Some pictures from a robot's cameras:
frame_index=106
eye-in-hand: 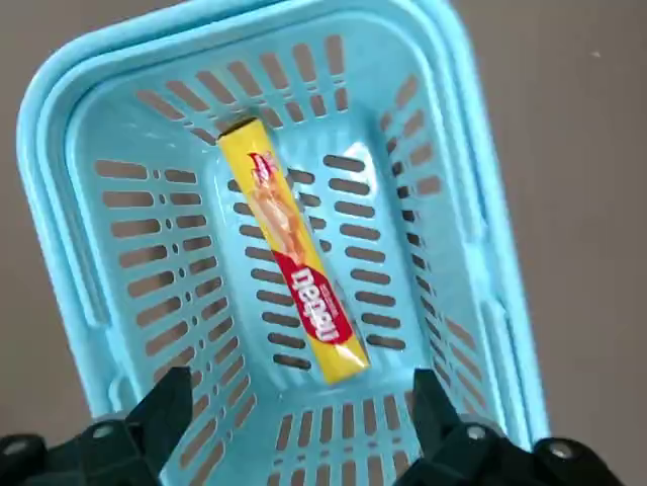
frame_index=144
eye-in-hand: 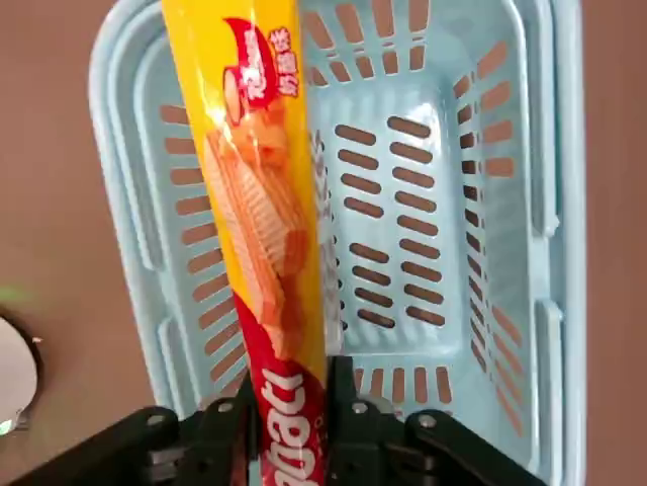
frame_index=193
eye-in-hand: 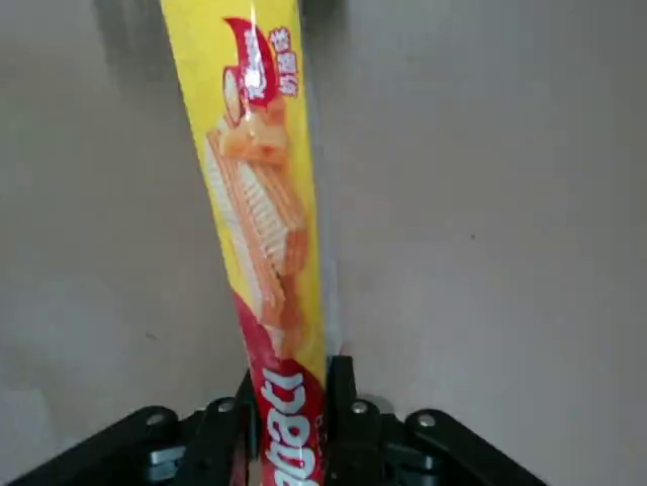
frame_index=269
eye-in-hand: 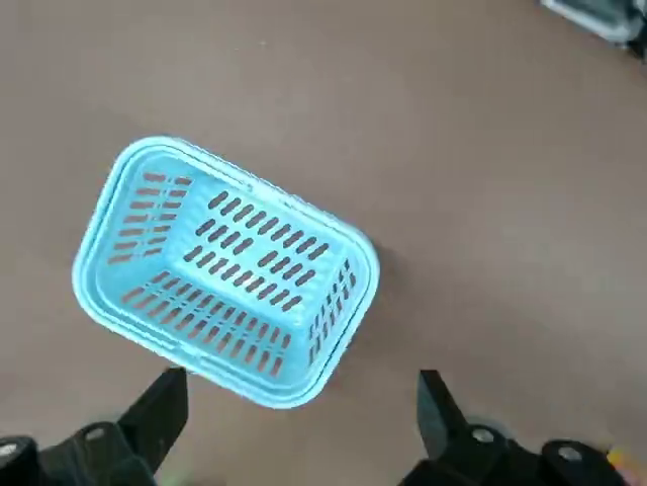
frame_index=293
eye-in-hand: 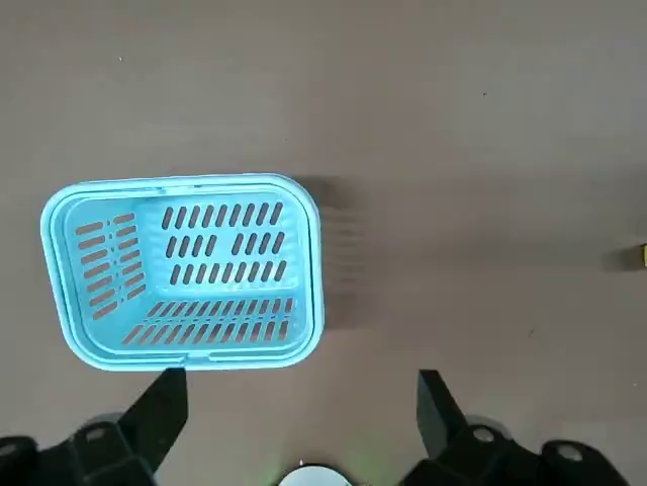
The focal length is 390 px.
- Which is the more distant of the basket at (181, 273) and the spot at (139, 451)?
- the basket at (181, 273)
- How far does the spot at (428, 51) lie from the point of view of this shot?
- 560 mm
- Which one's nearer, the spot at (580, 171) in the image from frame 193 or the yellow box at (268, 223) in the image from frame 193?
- the yellow box at (268, 223) in the image from frame 193
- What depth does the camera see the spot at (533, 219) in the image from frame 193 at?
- 394 mm
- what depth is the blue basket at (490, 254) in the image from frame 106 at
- 197 mm
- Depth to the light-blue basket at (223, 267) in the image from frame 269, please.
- 625 mm
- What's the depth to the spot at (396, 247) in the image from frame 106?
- 370 mm
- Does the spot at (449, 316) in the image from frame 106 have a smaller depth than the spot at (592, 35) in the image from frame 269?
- yes
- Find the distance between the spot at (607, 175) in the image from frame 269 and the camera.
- 581 mm
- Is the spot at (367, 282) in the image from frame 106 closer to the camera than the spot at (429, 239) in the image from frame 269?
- yes
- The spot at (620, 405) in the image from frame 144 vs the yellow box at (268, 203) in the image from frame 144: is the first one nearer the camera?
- no
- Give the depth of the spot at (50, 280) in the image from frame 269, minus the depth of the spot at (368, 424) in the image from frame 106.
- 313 mm
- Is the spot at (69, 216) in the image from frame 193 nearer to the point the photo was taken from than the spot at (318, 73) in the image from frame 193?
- no
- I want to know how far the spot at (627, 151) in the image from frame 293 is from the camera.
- 586 mm
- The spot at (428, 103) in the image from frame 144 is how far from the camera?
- 336 mm
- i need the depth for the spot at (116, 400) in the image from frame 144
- 478 mm
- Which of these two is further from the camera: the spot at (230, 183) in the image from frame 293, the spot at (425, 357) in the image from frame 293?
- the spot at (425, 357) in the image from frame 293
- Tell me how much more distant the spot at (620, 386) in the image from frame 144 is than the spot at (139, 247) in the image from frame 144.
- 134 mm
